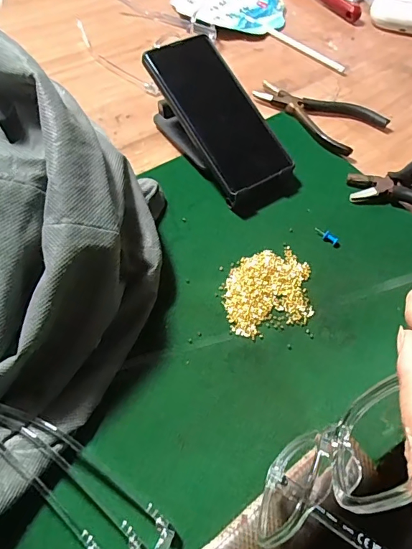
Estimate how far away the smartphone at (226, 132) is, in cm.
40.3
